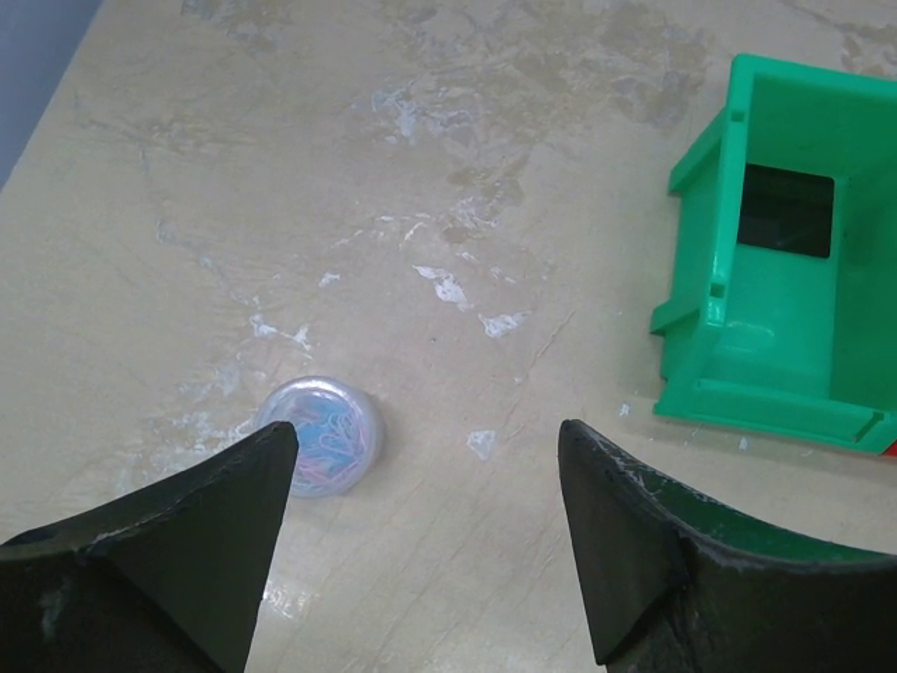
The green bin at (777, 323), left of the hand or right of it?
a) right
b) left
a) right
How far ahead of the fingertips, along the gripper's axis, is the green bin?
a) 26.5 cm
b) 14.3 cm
b) 14.3 cm
